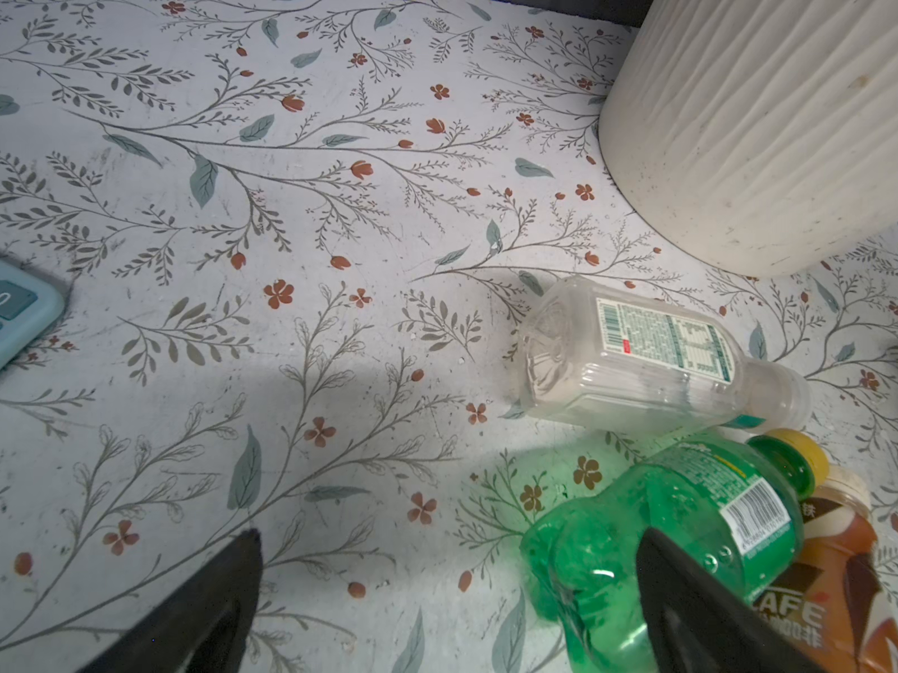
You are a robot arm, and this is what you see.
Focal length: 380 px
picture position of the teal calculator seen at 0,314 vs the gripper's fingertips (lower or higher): higher
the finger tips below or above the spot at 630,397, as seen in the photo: below
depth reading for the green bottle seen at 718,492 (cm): 15
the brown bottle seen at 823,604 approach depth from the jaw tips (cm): 3
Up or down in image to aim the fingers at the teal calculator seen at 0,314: up
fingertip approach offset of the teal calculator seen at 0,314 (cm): 10
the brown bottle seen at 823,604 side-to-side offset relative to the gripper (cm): right by 16
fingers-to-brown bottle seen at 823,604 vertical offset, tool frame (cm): down by 8
